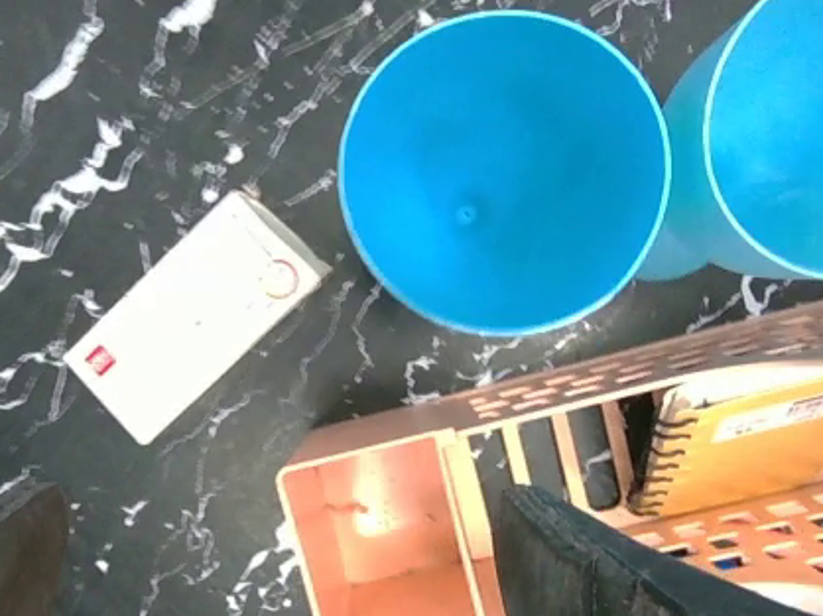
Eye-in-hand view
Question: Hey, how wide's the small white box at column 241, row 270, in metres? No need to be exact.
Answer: 0.06 metres wide.

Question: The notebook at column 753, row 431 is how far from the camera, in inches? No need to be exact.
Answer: Its depth is about 12 inches.

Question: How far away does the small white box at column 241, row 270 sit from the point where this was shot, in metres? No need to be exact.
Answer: It's about 0.34 metres away.

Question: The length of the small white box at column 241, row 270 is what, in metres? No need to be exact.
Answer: I'd say 0.11 metres.

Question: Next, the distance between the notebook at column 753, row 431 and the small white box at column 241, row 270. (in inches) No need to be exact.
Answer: That's roughly 9 inches.

